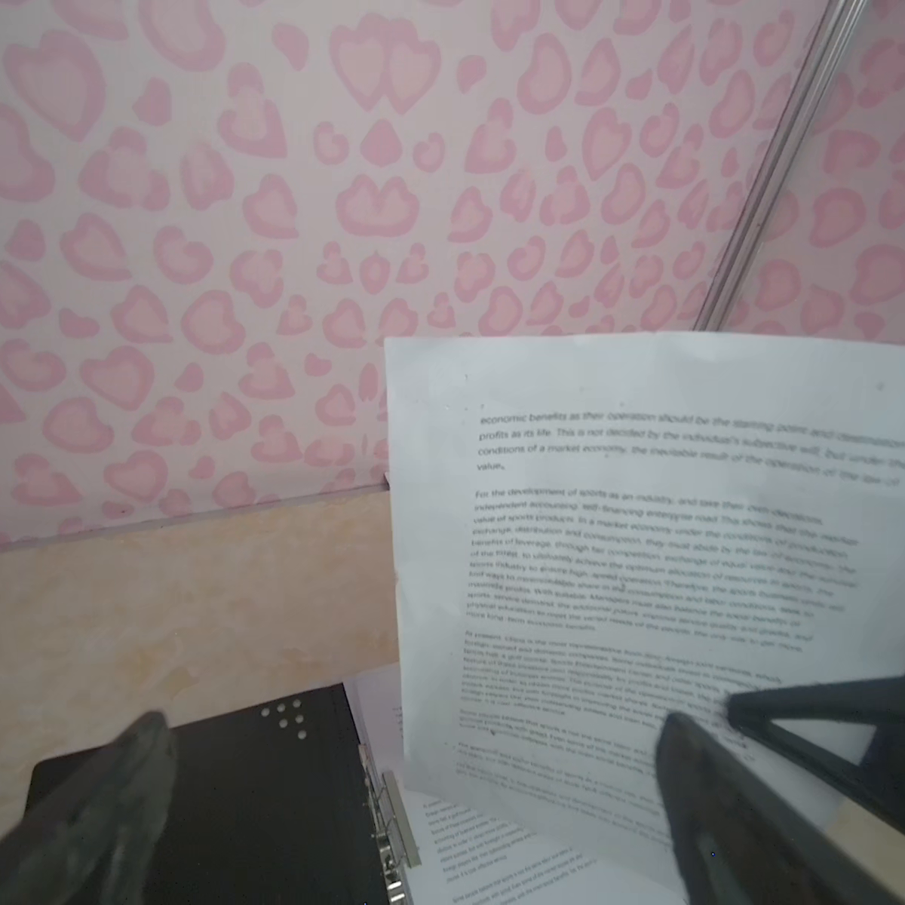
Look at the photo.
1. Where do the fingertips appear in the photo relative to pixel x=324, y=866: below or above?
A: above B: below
A
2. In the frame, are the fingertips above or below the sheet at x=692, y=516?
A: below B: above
A
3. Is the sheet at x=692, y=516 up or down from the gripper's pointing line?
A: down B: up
A
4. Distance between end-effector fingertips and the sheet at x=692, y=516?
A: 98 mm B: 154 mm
B
